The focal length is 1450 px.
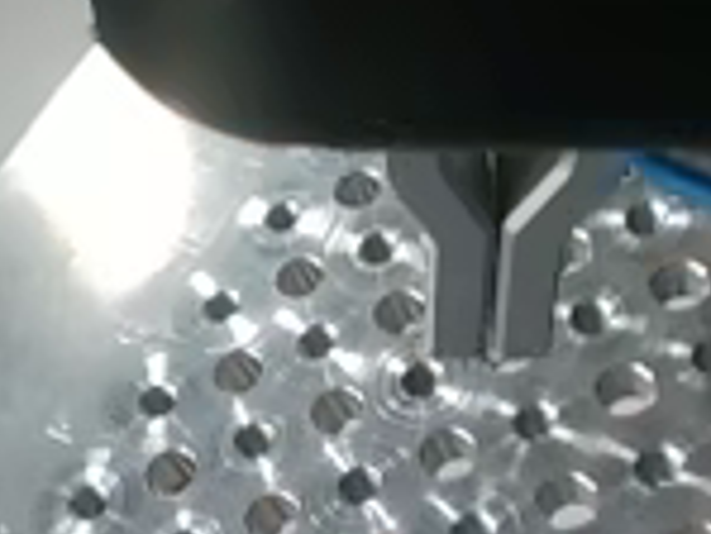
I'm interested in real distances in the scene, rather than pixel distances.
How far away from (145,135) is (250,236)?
0.117 ft

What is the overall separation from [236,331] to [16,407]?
40 millimetres

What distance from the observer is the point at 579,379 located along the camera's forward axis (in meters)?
0.220

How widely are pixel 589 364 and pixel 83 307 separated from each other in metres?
0.090

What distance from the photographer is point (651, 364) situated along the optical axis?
218 millimetres

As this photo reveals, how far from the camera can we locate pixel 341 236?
0.248 m

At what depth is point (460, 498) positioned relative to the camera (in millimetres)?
214

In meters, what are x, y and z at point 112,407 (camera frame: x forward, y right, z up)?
(0.241, -0.040, -0.023)

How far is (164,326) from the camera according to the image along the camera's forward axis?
9.73 inches

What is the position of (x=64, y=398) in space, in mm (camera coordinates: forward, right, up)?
(245, -49, -22)

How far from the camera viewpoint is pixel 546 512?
210 mm

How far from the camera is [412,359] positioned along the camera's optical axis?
230 millimetres

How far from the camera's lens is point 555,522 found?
208mm

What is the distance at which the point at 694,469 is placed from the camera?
20.7 centimetres

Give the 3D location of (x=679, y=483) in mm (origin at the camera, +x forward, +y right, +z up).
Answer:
(206, 46, -31)

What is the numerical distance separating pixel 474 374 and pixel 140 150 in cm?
8.5
